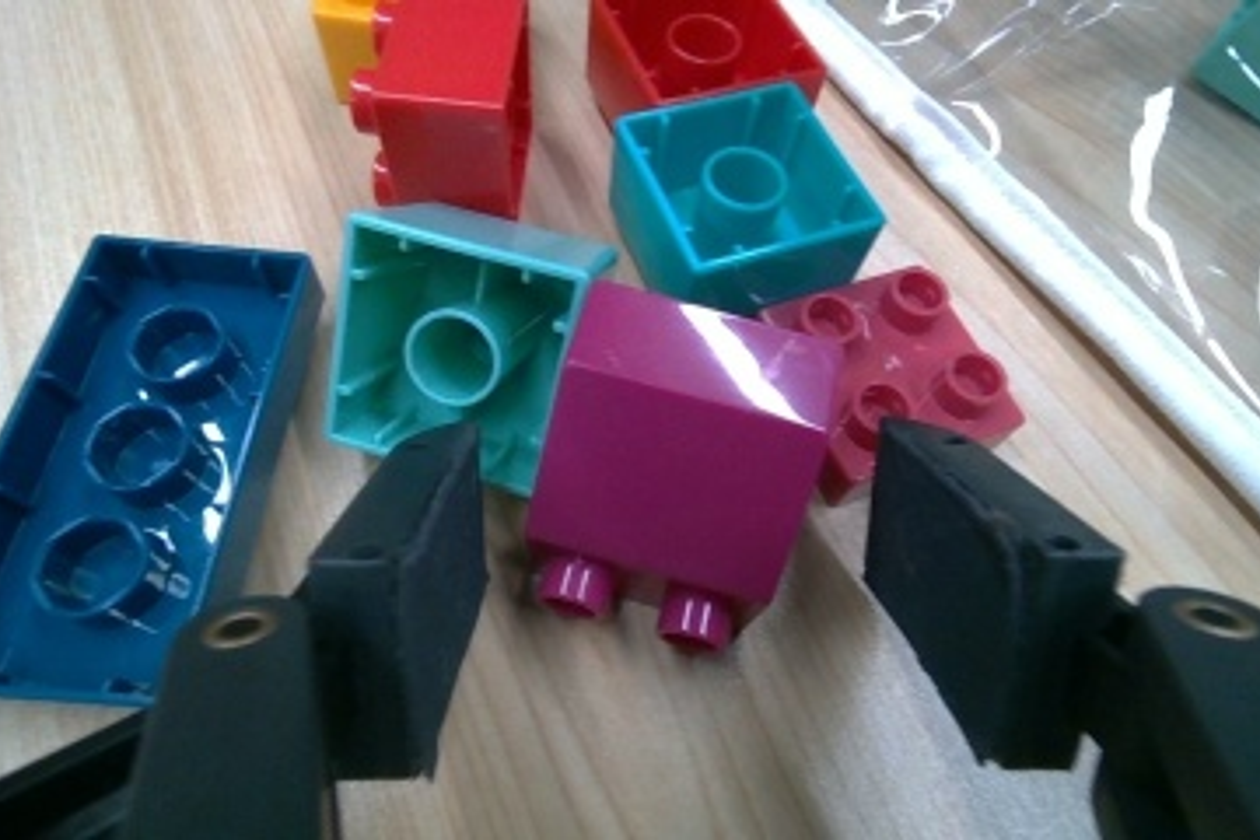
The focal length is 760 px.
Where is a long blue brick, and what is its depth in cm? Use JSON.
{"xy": [99, 474], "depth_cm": 9.7}
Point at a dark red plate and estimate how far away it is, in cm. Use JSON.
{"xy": [897, 362], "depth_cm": 11.7}
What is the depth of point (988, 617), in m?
0.07
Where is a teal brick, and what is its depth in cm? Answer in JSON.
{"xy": [747, 194], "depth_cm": 12.2}
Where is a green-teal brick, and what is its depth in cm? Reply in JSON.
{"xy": [453, 341], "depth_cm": 10.8}
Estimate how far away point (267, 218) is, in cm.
13.3
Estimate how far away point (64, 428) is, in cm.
10.4
